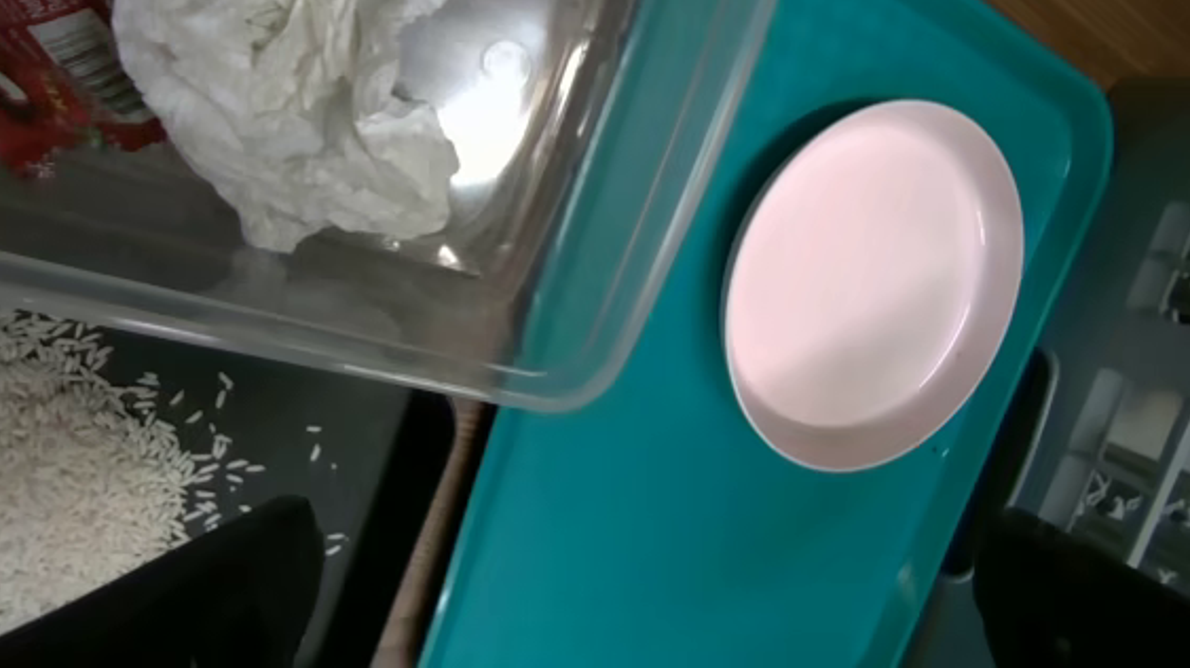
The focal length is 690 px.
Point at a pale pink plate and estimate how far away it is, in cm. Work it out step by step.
Position in the image: (871, 286)
Edges: (787, 455), (958, 112)
Apparent span = √((958 - 787)² + (455 - 112)²) = 383 px
Real span ≈ 18.6 cm
Depth = focal length · real span / apparent span = 690 · 18.6 / 383 = 33.5 cm
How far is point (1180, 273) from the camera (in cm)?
35.7
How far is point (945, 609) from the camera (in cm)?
41.4
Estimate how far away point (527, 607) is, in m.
0.320
